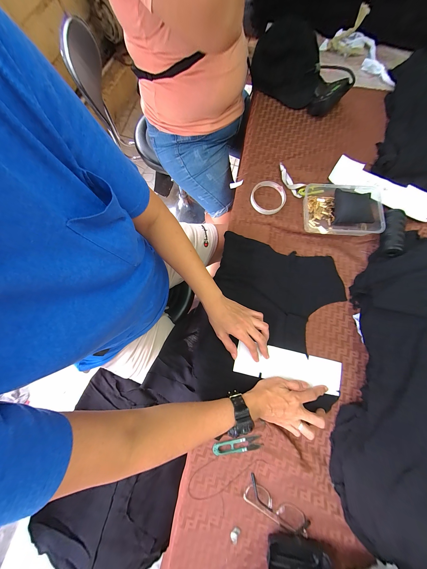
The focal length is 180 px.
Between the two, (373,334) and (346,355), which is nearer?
(373,334)

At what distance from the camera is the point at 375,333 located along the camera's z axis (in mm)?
360

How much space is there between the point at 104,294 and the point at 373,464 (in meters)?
0.535

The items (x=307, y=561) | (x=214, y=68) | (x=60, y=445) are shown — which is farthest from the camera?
(x=214, y=68)

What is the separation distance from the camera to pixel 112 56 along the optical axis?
127.1 cm

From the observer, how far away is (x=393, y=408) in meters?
0.320

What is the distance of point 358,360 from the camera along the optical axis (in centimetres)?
39.9

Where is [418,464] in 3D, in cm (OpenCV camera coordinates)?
(31.8, 27.9, 27.7)

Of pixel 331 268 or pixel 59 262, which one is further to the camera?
pixel 331 268

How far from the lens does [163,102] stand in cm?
51.1

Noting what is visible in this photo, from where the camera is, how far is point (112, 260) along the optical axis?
26.8cm

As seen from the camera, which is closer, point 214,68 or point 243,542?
point 243,542

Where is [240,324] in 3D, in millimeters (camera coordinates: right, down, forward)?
(55, 82, 369)

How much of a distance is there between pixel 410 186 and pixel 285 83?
0.409m

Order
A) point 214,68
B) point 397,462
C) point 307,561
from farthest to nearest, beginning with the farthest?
point 214,68, point 307,561, point 397,462

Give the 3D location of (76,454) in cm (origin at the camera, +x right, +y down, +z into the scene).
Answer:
(-15.2, 18.9, 20.0)

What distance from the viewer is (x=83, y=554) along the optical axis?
40.7cm

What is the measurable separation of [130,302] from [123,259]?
0.080 meters

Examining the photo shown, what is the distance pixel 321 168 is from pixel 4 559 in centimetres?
202.7

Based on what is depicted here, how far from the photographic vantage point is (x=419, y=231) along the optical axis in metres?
0.429

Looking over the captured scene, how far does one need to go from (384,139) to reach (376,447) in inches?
28.56

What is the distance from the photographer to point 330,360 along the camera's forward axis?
15.71 inches

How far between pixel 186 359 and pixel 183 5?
72.2 cm
